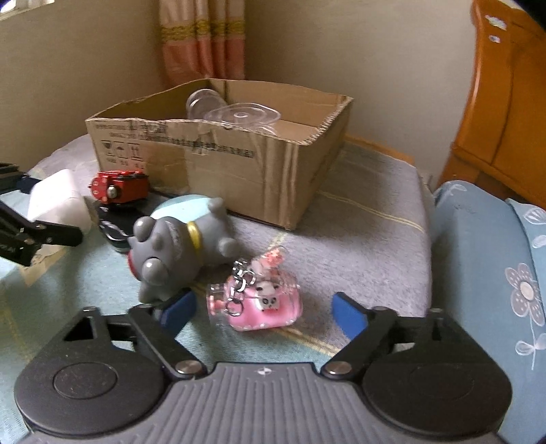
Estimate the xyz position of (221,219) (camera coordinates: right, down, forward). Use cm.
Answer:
(-2.6, -0.9, 15.5)

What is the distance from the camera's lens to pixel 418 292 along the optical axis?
0.17m

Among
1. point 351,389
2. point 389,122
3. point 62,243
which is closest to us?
point 351,389

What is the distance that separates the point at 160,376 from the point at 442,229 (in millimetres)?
598

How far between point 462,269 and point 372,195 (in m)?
0.24

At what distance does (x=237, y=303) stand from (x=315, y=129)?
320mm

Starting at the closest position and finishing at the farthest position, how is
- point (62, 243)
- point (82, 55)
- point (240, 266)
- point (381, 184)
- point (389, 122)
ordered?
1. point (240, 266)
2. point (62, 243)
3. point (381, 184)
4. point (82, 55)
5. point (389, 122)

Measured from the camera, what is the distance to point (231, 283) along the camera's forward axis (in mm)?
132

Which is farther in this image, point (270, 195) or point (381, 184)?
point (381, 184)

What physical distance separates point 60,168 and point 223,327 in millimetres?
351

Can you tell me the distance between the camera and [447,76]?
20.40 inches

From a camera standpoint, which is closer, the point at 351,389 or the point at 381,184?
the point at 351,389

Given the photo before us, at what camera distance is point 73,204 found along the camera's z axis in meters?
0.17

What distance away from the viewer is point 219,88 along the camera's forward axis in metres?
0.39

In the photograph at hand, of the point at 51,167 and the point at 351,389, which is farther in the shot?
the point at 51,167

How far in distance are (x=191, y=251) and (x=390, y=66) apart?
33.03 inches

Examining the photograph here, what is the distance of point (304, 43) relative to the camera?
2.263 ft

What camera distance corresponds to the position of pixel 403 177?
0.30 m

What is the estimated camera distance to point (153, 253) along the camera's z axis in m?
0.14

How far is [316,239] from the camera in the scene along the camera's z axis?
7.99 inches

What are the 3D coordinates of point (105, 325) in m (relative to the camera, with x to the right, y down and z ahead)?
(-0.056, 0.032, 0.073)

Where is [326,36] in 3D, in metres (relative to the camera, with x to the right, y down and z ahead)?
(0.207, -0.657, 0.639)

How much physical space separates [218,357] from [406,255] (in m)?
0.17
